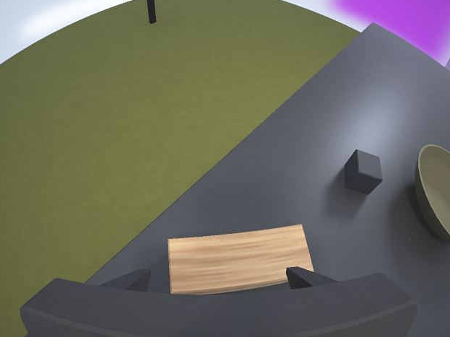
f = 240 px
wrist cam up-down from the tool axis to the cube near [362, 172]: Up by 0.052 m
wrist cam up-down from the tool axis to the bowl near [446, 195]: Up by 0.013 m
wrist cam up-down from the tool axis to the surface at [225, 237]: Up by 0.008 m
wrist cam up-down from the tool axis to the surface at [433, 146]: Up by 0.085 m
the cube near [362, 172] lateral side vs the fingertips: Right
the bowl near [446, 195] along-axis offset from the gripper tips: 0.103 m
